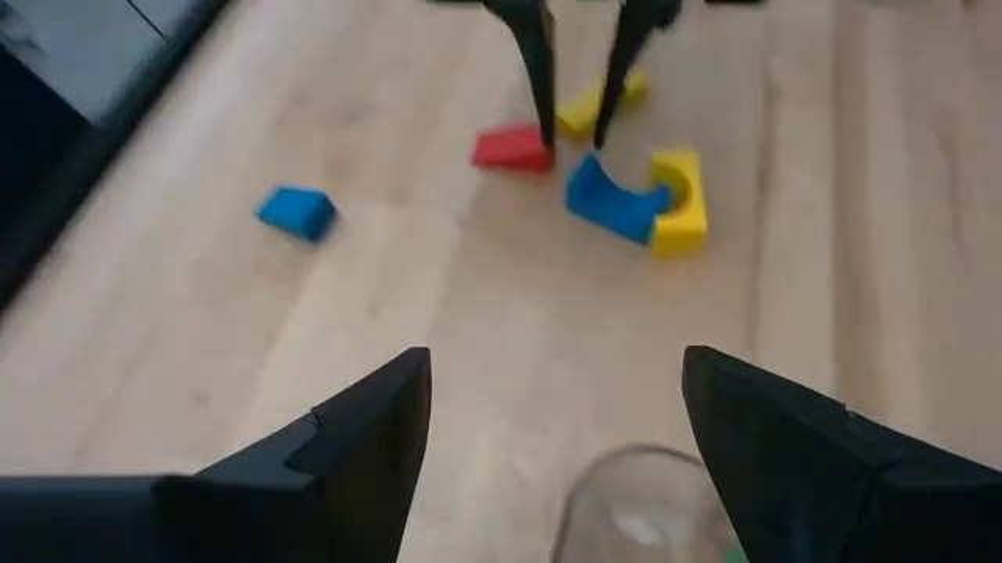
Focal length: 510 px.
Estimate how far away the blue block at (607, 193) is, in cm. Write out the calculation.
True size: about 5.9 cm
Endpoints: (570, 176), (655, 216)
Size in the image = sqrt((655 - 570)^2 + (216 - 176)^2) = 94 px
Distance = focal length * true size / size in the image = 510 * 5.9 / 94 = 32.0 cm
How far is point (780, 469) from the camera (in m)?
0.072
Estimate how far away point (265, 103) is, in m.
0.418
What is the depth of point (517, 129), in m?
0.362
